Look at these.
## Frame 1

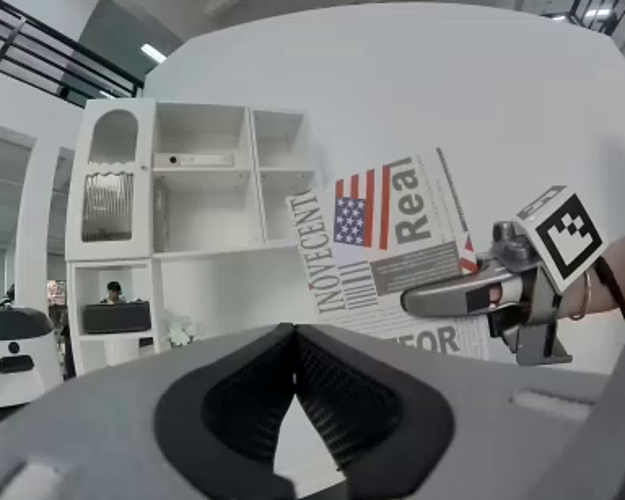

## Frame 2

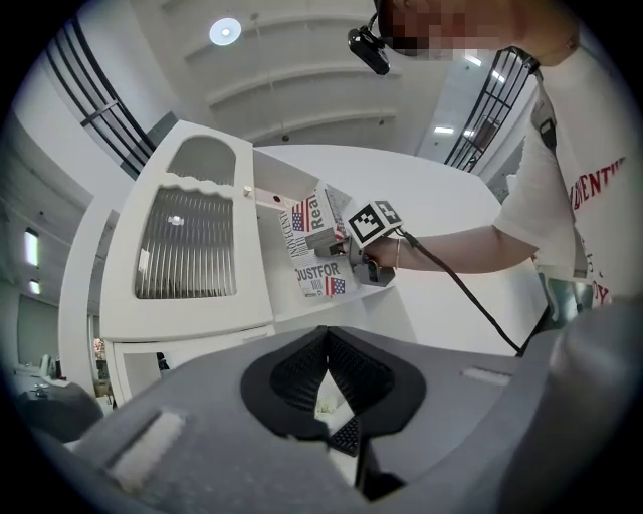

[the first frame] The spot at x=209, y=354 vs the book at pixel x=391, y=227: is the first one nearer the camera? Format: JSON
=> {"estimate": true}
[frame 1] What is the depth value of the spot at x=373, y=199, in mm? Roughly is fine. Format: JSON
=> {"estimate_mm": 244}
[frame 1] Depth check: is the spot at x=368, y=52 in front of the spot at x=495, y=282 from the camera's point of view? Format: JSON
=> {"estimate": false}
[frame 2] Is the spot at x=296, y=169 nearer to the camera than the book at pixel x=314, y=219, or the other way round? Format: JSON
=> {"estimate": "book at pixel x=314, y=219"}
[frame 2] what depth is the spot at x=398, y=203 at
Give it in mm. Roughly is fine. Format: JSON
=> {"estimate_mm": 1120}
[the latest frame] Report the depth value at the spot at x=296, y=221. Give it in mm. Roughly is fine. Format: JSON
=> {"estimate_mm": 401}
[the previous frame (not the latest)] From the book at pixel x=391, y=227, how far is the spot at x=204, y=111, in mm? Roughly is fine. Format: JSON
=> {"estimate_mm": 1033}
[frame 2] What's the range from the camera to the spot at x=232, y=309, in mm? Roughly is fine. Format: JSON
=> {"estimate_mm": 234}
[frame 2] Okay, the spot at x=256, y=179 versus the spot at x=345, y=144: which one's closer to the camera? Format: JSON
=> {"estimate": "spot at x=256, y=179"}
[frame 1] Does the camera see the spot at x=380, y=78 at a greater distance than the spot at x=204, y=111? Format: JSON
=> {"estimate": true}
